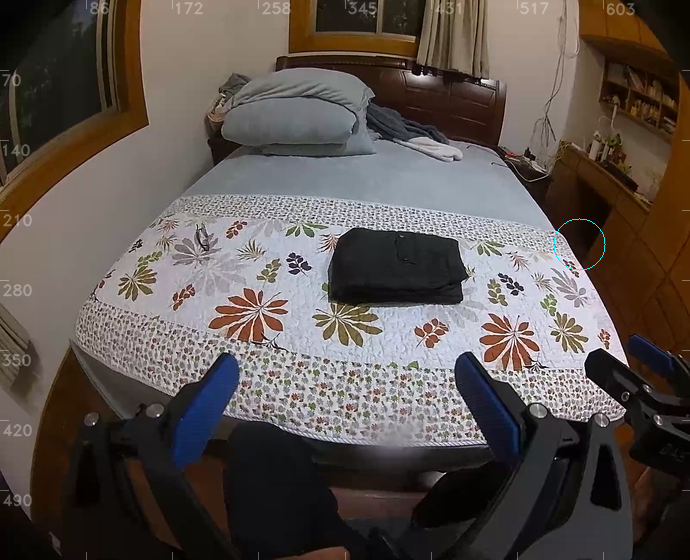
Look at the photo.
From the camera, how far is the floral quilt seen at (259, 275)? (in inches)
~26.0 inches

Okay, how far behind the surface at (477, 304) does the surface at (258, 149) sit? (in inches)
~28.3 inches

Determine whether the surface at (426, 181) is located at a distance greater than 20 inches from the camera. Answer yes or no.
yes

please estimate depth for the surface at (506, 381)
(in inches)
~18.1 inches

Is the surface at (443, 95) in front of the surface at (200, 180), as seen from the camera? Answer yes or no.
no

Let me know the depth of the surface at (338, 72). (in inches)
~43.3 inches

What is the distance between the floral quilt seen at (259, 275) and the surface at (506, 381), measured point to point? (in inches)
~25.3 inches

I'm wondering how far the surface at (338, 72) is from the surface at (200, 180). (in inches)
~36.5 inches

